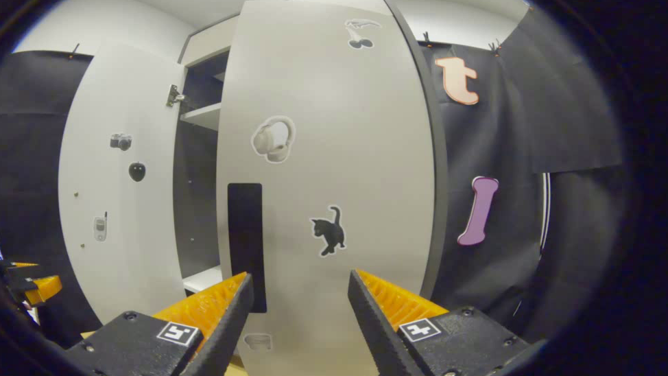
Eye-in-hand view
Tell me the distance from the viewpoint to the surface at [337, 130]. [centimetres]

26 cm

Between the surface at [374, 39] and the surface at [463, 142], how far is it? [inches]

23 in

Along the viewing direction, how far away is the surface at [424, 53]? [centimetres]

72 cm

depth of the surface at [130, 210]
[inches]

10 in

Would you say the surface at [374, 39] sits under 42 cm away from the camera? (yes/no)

yes

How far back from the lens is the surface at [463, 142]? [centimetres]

68 cm

